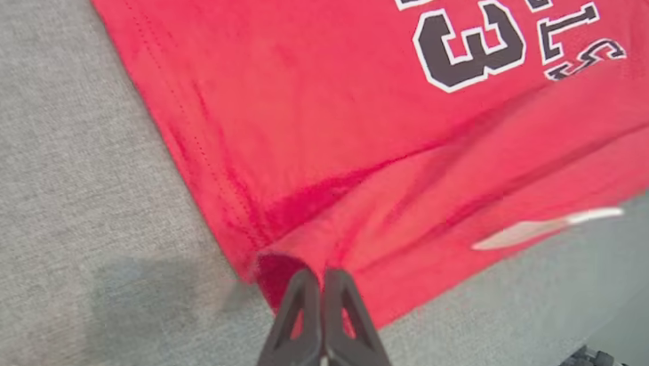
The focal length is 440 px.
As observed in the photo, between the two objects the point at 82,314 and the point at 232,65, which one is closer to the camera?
the point at 82,314

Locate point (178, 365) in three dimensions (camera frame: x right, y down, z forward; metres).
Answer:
(-0.062, 0.076, 0.175)

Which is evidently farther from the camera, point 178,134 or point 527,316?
point 527,316

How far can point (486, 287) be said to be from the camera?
26.7cm

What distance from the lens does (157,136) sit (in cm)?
19.0

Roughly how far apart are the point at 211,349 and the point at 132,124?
0.10 m

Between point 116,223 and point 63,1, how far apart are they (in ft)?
0.31

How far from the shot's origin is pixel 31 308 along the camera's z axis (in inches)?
6.16

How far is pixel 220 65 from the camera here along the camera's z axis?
0.20 metres

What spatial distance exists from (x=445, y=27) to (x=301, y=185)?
11.7 centimetres

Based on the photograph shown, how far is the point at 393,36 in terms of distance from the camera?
0.23 metres

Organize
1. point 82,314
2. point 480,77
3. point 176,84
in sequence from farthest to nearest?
point 480,77
point 176,84
point 82,314

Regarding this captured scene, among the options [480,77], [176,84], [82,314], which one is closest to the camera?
[82,314]

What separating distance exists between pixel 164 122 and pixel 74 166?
3.9 centimetres

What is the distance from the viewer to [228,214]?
189mm

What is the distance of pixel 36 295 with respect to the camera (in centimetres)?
15.8

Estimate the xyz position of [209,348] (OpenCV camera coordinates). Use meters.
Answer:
(-0.050, 0.072, 0.182)

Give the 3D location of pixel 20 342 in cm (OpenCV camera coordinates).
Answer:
(-11.2, 5.8, 15.2)

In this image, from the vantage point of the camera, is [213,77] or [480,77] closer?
[213,77]

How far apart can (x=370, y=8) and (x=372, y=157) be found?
7.3cm

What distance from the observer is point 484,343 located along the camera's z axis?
25.8 cm

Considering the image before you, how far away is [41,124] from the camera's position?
17.3cm

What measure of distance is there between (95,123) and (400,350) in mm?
183
